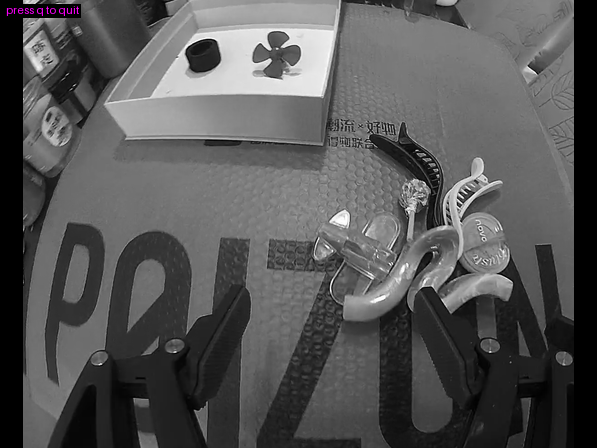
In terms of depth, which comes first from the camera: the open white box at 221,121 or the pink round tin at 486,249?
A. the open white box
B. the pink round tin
B
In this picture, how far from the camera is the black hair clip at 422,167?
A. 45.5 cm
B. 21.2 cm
B
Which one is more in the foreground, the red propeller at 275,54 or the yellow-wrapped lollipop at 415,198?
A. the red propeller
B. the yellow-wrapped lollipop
B
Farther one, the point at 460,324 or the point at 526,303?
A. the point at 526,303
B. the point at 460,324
A
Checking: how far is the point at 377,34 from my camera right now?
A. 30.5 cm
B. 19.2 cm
A
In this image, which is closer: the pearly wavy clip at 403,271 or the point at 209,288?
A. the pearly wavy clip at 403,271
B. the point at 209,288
A
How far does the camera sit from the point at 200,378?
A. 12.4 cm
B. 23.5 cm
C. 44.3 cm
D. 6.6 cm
D
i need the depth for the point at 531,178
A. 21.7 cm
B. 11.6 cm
A
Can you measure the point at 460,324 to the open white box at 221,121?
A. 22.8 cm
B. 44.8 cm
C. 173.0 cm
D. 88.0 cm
A
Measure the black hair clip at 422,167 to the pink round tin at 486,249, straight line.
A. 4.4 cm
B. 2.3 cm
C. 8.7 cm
C
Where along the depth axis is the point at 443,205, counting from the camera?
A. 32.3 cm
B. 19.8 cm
B
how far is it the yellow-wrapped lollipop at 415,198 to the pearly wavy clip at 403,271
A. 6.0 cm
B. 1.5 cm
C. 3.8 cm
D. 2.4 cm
A
